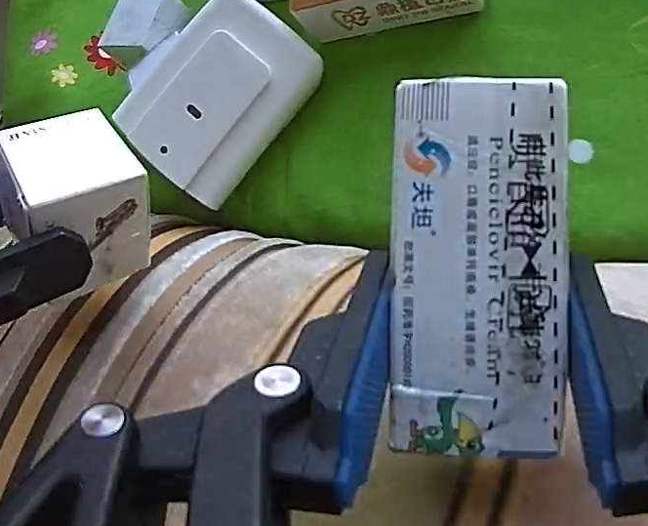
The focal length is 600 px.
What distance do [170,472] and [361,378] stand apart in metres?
0.033

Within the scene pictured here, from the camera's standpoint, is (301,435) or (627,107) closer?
(301,435)

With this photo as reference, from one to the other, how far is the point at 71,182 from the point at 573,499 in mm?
149

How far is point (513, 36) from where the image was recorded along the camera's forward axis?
224mm

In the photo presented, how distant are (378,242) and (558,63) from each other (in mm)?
100

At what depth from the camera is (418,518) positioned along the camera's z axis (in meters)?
0.125

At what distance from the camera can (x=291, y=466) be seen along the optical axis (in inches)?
3.09

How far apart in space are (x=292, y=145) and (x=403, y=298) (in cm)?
16.3

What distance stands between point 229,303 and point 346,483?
5.01 inches

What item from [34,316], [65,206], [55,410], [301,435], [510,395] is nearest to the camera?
[301,435]

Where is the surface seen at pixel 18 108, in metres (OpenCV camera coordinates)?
(-0.201, -0.082, 0.342)

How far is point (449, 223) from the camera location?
0.353 ft

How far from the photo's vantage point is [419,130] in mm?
110

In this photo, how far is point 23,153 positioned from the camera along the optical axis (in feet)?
0.537

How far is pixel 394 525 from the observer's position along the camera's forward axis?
126mm

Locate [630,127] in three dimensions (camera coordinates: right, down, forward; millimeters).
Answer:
(110, -47, 192)

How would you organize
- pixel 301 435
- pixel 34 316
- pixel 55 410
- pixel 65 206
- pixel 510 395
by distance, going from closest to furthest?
pixel 301 435 < pixel 510 395 < pixel 65 206 < pixel 55 410 < pixel 34 316

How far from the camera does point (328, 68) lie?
10.34 inches

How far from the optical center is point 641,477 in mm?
67

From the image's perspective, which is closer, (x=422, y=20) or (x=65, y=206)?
(x=65, y=206)

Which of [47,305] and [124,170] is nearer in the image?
[124,170]

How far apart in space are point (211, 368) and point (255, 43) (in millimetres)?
138

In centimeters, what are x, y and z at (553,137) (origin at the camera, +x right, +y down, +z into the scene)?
(4.1, -2.2, 10.1)
